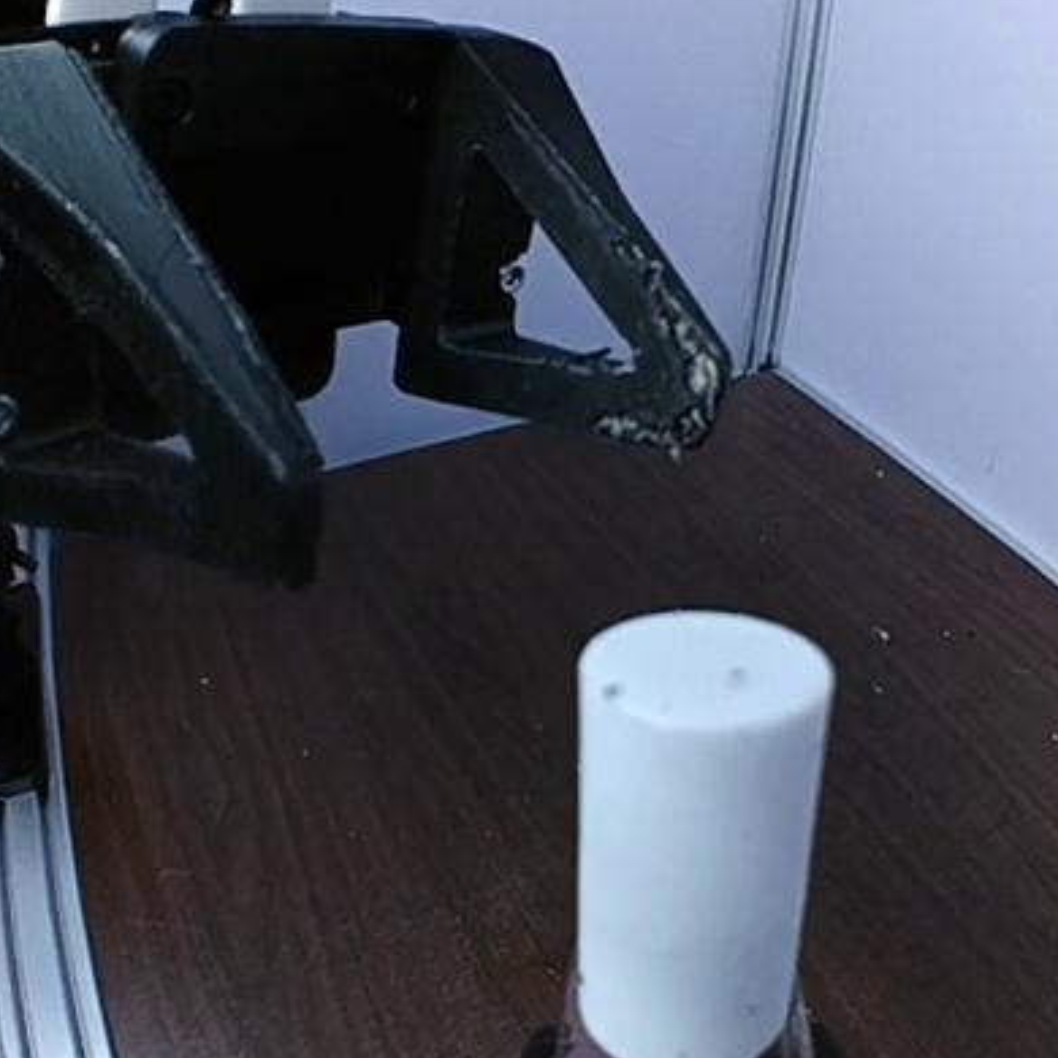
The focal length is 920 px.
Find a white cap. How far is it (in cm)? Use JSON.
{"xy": [701, 706], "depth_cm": 5.3}
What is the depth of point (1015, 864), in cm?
48.0
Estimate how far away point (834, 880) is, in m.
0.466
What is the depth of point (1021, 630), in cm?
64.4
